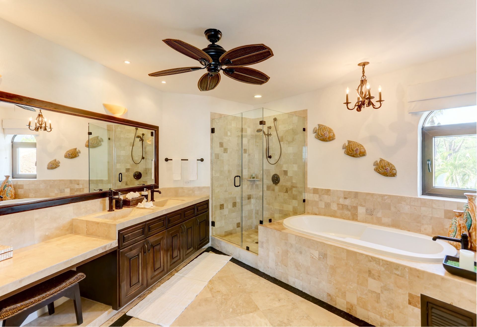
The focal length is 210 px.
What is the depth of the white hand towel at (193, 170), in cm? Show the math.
Edges: (192, 158), (192, 180)
Physical size ≈ 36.7 cm
Size in the image = 180 - 158 = 22 px
Depth = focal length × physical size / size in the image = 210 × 36.7 / 22 = 350.3 cm
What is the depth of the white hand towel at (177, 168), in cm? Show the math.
Edges: (176, 158), (177, 180)
Physical size ≈ 36.0 cm
Size in the image = √((177 - 176)² + (180 - 158)²) = 22 px
Depth = focal length × physical size / size in the image = 210 × 36.0 / 22 = 343.6 cm
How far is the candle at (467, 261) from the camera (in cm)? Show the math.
Edges: (466, 249), (466, 270)
Physical size ≈ 15.4 cm
Size in the image = 270 - 249 = 21 px
Depth = focal length × physical size / size in the image = 210 × 15.4 / 21 = 154.0 cm
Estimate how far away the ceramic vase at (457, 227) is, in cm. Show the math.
Edges: (463, 210), (454, 246)
Physical size ≈ 36.2 cm
Size in the image = √((463 - 454)² + (246 - 210)²) = 37 px
Depth = focal length × physical size / size in the image = 210 × 36.2 / 37 = 205.5 cm
